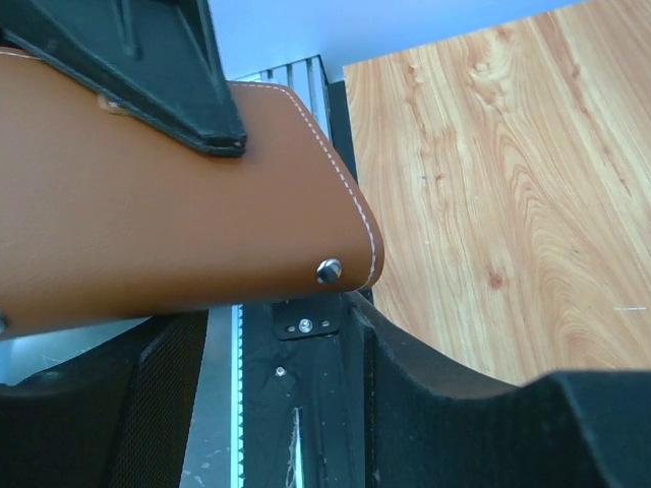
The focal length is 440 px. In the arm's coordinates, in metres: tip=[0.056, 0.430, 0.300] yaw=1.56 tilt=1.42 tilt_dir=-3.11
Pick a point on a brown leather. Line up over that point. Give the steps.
Brown leather: pixel (53, 218)
Going straight down, the gripper lands at: (273, 298)
Offset right in the image: about -0.023 m
Offset up in the image: about -0.011 m (as if seen from straight overhead; perspective puts the point's pixel above the landing spot)
Image right, in the arm's axes = (cos(yaw), sin(yaw)) = (cos(1.56), sin(1.56)) = (0.011, 1.000)
Image up, in the arm's axes = (-sin(yaw), cos(yaw)) = (-1.000, 0.011)
Move = offset right * image right + offset up * image up = -0.023 * (0.011, 1.000) + (-0.011) * (-1.000, 0.011) = (0.011, -0.023) m
Target = tip + move = (0.056, 0.430) + (0.011, -0.023) = (0.067, 0.407) m
Distance to move = sqrt(0.011^2 + (-0.023)^2) = 0.025 m
Lined up to begin with (within 0.02 m)? 0.025 >= 0.02, so no
